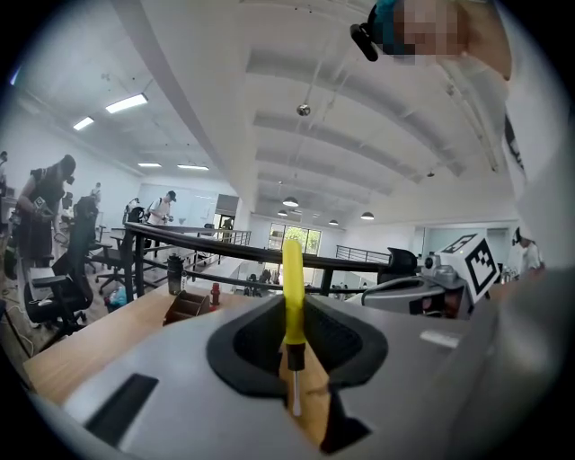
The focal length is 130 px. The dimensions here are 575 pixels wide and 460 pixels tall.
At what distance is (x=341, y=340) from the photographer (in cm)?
6.2

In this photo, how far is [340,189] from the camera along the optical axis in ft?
17.888

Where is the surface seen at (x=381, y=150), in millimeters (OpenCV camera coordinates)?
(2573, -2191, 3030)

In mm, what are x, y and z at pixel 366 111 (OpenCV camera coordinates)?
(1553, -2362, 1993)

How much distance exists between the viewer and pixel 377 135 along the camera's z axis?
8.298 feet

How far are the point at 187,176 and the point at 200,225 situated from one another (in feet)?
6.990

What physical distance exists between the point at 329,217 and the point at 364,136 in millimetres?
4510

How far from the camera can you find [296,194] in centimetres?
637.8

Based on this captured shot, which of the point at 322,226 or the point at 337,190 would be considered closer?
the point at 337,190

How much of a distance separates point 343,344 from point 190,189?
6389mm

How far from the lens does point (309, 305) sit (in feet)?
0.313

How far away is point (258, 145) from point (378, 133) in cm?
347.6

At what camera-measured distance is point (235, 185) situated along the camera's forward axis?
10.999ft

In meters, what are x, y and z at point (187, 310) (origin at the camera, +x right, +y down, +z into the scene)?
(-0.332, 0.267, 0.343)

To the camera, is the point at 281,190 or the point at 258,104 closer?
the point at 258,104

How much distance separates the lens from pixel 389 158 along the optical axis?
3223 millimetres

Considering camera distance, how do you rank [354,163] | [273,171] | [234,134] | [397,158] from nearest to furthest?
[234,134] < [397,158] < [354,163] < [273,171]

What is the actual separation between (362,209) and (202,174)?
731.1 centimetres

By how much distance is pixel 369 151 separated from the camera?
10.480 feet

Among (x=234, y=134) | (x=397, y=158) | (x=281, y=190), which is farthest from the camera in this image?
(x=281, y=190)

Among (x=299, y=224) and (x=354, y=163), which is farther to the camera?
(x=299, y=224)

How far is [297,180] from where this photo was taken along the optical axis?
17.922 feet

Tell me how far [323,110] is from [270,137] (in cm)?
175.1
